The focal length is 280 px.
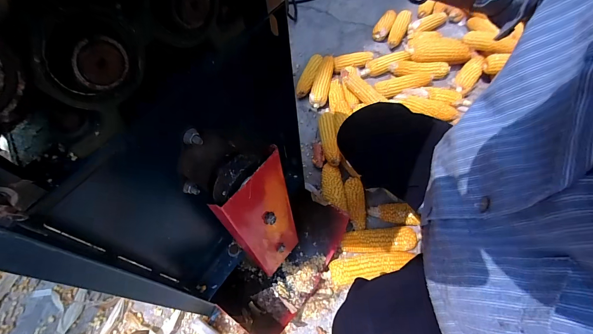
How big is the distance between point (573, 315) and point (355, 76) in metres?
0.838

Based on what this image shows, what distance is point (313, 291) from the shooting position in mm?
629

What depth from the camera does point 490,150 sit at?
0.242m

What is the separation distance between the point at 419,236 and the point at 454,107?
1.505 ft

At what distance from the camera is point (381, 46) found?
45.70 inches

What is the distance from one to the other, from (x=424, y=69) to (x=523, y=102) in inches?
33.51

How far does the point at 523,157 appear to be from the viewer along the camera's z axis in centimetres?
21.2

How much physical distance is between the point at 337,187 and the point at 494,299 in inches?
22.28

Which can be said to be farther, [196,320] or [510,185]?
[196,320]

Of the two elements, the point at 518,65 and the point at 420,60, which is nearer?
the point at 518,65

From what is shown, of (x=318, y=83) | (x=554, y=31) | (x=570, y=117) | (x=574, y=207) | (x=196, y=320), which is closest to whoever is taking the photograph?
(x=574, y=207)

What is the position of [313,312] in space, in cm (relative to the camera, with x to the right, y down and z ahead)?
(3.8, 33.2, 64.5)

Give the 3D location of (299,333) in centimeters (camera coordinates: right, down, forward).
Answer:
(0.6, 37.0, 62.8)

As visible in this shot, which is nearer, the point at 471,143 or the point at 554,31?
the point at 554,31

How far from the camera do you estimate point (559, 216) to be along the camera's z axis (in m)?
0.167

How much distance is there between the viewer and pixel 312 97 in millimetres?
943

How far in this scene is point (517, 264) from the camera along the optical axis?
19.5 centimetres

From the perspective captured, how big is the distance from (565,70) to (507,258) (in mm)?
143

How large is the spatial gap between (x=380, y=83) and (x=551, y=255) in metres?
0.846

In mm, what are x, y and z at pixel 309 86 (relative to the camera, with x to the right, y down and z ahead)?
(46, -277, 992)

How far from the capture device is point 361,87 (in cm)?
89.5

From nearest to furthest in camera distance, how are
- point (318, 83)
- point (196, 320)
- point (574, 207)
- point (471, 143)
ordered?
point (574, 207) < point (471, 143) < point (196, 320) < point (318, 83)

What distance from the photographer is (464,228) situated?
26.0 centimetres
